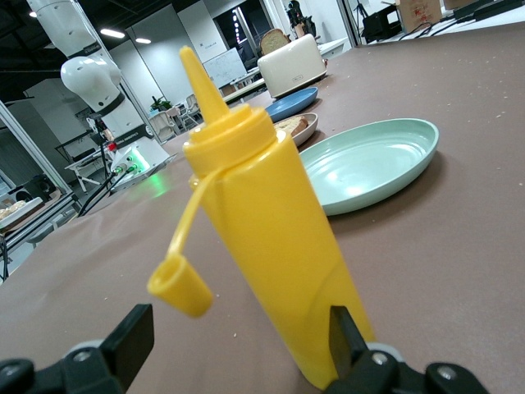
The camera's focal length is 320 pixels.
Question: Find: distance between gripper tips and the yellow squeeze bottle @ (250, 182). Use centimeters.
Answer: 8.3 centimeters.

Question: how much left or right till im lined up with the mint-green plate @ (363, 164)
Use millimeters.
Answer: 135 millimeters to the right.

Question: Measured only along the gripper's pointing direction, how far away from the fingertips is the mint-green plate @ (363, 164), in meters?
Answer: 0.236 meters.

